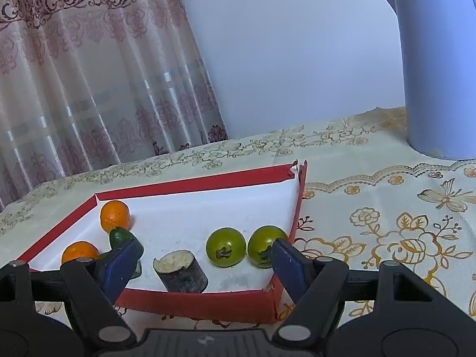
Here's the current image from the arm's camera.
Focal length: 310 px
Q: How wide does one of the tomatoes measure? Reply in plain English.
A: To fit around one of the tomatoes, the fingers should spread 0.035 m.
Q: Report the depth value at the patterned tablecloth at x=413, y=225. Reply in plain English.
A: Along the camera's viewing axis, the patterned tablecloth is 0.217 m out.
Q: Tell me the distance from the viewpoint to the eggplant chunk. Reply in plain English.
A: From where the picture was taken, the eggplant chunk is about 0.224 m away.
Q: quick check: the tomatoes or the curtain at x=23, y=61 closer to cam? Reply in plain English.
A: Of the tomatoes and the curtain, nearest the camera position is the tomatoes.
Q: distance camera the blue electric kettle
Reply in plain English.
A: From the viewpoint of this photo, the blue electric kettle is 0.245 m away.
